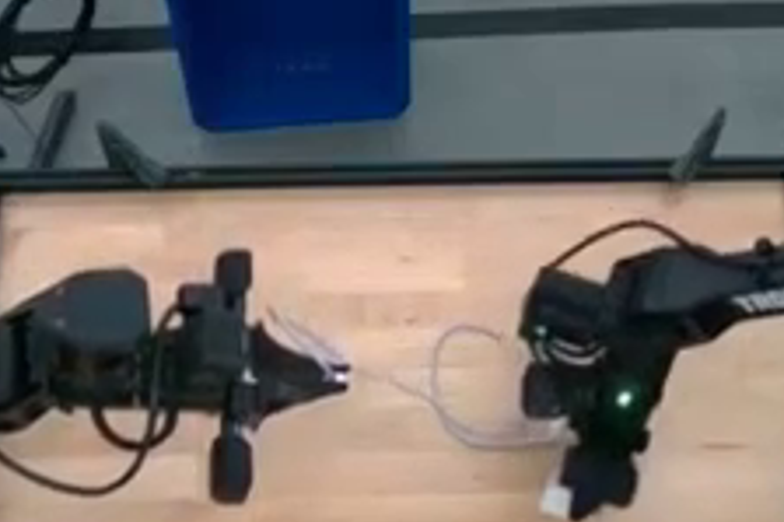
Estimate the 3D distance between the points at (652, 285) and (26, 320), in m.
0.47
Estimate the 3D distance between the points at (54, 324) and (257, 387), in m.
0.16
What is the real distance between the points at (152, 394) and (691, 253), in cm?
41.5
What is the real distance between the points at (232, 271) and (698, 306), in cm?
34.8
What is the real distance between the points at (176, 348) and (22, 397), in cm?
11.2
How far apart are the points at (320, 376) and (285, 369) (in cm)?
2.8
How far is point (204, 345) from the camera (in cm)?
76.6
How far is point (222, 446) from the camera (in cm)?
79.7
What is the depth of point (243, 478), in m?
0.79
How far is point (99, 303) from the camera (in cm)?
74.0
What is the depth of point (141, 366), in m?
0.81
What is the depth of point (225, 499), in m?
0.82
